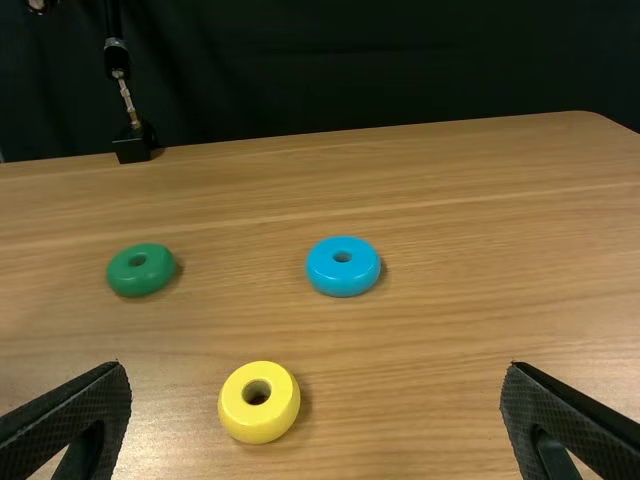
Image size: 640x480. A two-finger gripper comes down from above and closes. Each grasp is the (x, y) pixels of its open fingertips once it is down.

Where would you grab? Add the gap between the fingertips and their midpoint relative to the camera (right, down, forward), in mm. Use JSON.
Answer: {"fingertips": [[98, 293], [186, 257]], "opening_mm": 80, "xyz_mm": [-152, 30, 349]}

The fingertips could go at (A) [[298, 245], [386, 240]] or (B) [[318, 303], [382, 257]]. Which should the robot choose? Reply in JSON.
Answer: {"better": "B", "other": "slips"}

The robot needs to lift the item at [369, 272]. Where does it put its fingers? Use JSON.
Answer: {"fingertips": [[295, 274], [392, 271]]}

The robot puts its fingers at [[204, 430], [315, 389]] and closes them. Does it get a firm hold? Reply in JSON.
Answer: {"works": true}

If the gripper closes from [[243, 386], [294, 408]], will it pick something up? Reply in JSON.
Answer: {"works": false, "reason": "too_narrow"}

